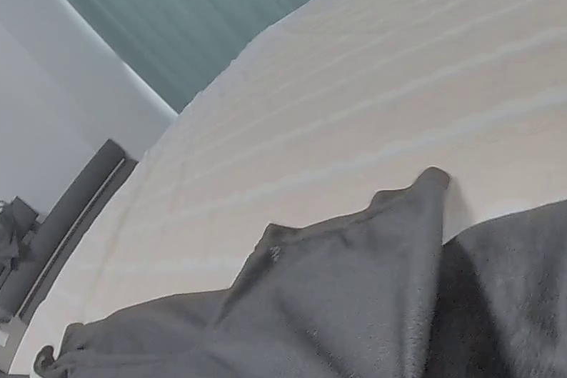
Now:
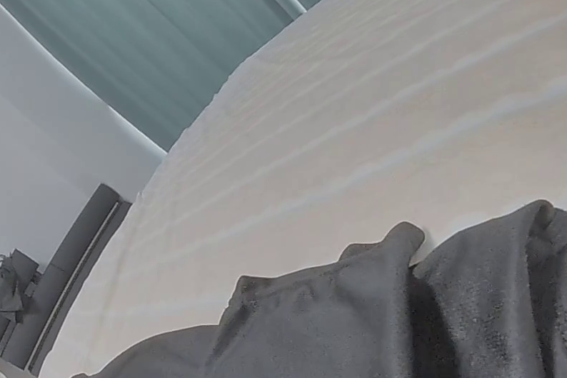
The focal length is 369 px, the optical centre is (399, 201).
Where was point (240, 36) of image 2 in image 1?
[263, 5]
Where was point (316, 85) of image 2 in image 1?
[344, 58]
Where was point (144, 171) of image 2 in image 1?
[154, 131]
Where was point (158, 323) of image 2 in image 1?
[159, 283]
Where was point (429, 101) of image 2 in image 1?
[468, 84]
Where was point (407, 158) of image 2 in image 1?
[443, 139]
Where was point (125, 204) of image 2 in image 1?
[131, 162]
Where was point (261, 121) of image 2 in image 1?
[283, 89]
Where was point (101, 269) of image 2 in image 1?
[103, 224]
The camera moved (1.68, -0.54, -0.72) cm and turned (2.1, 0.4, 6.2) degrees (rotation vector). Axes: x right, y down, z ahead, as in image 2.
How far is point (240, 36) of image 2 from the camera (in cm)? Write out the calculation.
Match in image 1: (263, 5)
Lens distortion: too large to triangulate
Depth by eye ≈ 167.1 cm
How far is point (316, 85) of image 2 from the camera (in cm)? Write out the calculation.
Match in image 1: (344, 58)
Lens distortion: too large to triangulate
Depth by eye ≈ 47.6 cm
